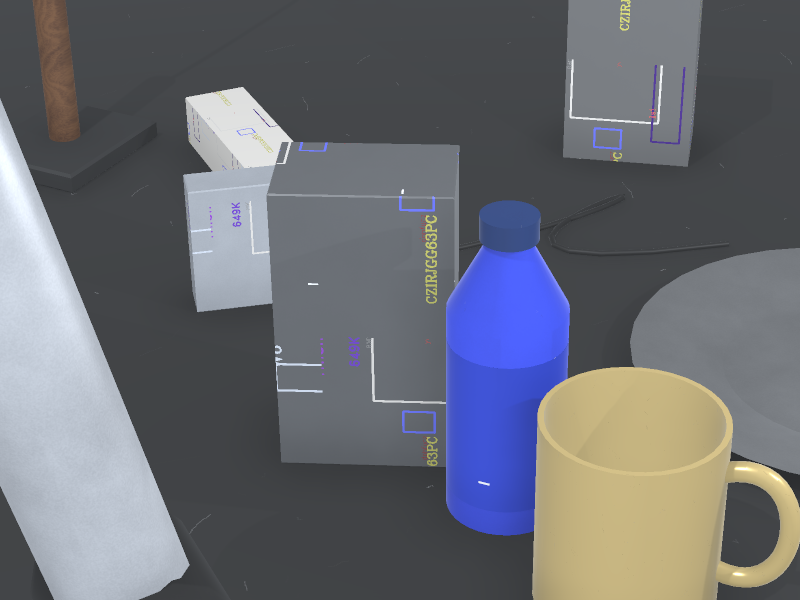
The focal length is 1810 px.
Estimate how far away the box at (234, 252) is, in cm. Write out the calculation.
Real span ≈ 8.9 cm
Opposite edges: (228, 170), (239, 307)
Span in the image = √((239 − 228)² + (307 − 170)²) = 137 px
Distance from the camera = focal length × real span / span in the image = 1810 × 8.9 / 137 = 117.6 cm
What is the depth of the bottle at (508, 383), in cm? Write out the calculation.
Real span ≈ 17.9 cm
Opposite edges: (508, 200), (508, 534)
Span in the image = 534 − 200 = 334 px
Distance from the camera = focal length × real span / span in the image = 1810 × 17.9 / 334 = 97.0 cm
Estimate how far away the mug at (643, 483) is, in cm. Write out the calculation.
Real span ≈ 11.6 cm
Opposite edges: (536, 483), (787, 483)
Span in the image = 787 − 536 = 251 px
Distance from the camera = focal length × real span / span in the image = 1810 × 11.6 / 251 = 83.6 cm
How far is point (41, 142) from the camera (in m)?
1.332
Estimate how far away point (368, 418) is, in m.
0.983
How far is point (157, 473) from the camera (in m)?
0.996
